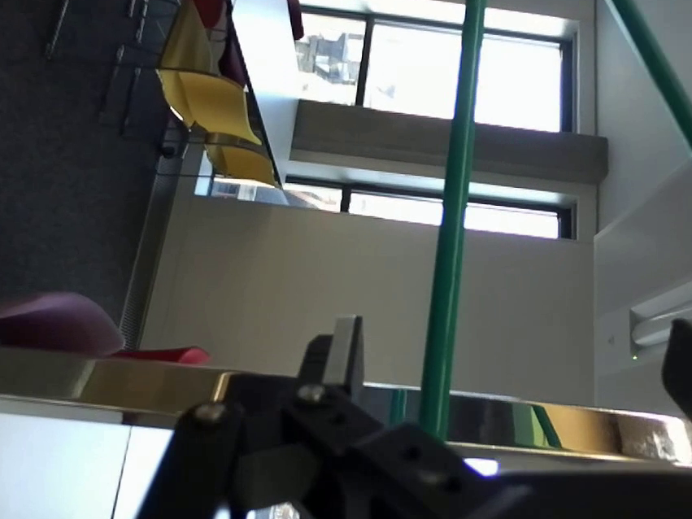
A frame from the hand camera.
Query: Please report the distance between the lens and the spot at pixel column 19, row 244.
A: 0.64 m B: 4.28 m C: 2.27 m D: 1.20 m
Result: C: 2.27 m
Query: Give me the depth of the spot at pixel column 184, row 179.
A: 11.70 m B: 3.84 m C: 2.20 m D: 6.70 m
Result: B: 3.84 m
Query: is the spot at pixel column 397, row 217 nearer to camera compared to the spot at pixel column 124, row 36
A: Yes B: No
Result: B: No
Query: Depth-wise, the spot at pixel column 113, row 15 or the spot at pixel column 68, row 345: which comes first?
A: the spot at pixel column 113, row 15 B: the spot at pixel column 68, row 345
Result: B: the spot at pixel column 68, row 345
